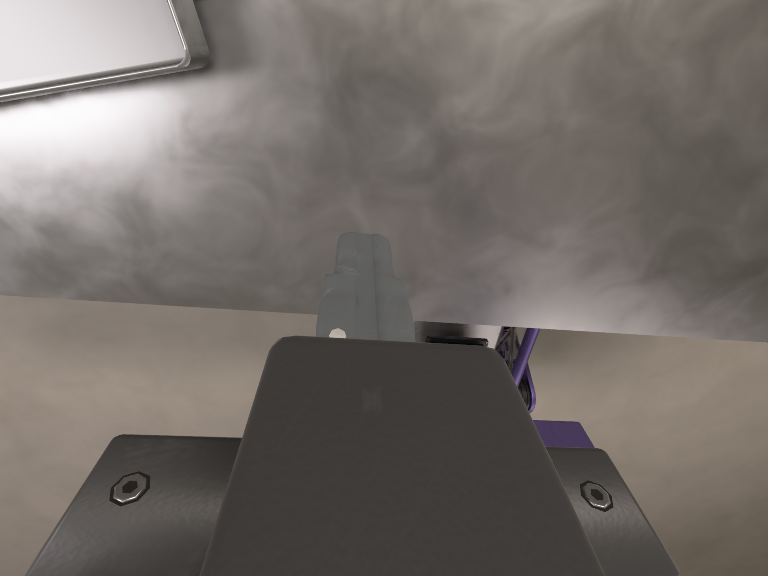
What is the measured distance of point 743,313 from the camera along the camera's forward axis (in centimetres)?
36.1

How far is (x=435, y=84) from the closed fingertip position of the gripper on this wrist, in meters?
0.150

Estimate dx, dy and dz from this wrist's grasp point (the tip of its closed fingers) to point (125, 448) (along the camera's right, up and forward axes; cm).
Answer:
(-2.9, -4.0, -11.0)

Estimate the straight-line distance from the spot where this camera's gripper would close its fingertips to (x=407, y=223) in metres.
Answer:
0.139

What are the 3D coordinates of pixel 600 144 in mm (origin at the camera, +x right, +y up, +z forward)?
(154, 102, 276)

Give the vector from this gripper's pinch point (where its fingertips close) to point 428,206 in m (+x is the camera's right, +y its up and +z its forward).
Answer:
(0.043, 0.046, 0.126)

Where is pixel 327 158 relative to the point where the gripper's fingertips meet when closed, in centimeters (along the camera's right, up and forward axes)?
(-3.1, 7.5, 10.4)

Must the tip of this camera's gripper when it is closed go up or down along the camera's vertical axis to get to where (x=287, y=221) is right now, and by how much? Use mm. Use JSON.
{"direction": "up", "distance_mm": 34}

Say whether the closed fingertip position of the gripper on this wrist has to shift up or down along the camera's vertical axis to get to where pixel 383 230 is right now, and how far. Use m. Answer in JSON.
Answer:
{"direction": "up", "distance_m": 0.029}

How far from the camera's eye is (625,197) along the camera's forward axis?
297 mm

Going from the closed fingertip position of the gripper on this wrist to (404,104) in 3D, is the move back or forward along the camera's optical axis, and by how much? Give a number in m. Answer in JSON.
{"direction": "forward", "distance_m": 0.089}

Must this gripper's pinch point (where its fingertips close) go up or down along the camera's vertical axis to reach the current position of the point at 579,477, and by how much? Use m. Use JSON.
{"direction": "down", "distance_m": 0.046}

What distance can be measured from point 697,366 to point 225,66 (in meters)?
1.981

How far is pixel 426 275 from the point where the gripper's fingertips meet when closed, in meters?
0.162

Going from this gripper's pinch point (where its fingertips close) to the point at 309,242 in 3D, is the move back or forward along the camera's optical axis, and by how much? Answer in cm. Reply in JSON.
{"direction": "forward", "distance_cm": 13.6}

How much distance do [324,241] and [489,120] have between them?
0.483ft

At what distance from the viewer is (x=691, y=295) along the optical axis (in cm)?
34.7

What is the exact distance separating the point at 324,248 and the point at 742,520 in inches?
124.69

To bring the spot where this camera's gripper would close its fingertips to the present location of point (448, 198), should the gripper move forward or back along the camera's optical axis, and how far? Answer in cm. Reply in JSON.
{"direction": "forward", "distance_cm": 12.3}

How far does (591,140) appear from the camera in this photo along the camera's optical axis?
10.80 inches
